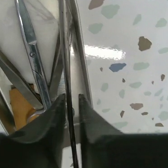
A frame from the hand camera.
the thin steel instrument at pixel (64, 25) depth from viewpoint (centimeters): 15.7
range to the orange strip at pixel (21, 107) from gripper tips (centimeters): 6.8
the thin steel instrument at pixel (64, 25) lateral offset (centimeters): left 0.8
